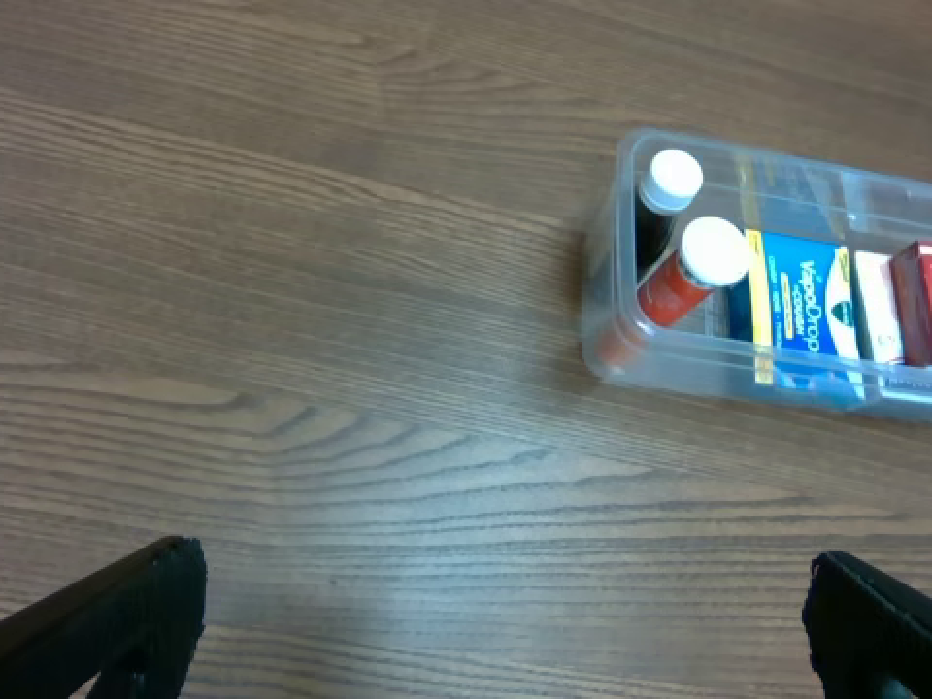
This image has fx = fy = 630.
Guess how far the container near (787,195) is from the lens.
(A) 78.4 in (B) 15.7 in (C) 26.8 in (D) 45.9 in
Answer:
(B)
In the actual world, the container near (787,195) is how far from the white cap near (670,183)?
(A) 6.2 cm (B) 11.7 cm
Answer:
(B)
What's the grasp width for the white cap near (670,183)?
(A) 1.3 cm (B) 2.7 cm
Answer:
(B)
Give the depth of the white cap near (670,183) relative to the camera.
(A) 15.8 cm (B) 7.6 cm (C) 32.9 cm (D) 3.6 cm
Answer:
(C)
